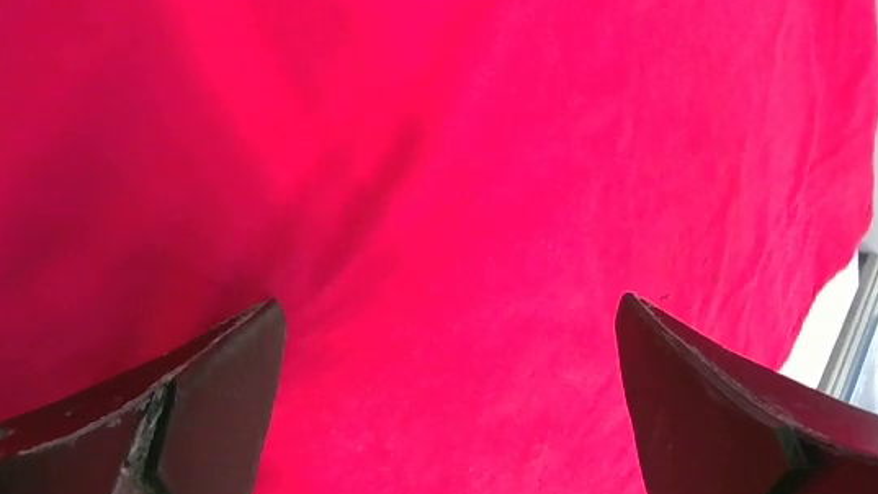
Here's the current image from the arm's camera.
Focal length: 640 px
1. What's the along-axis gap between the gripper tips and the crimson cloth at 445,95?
About 0.065 m along the axis.
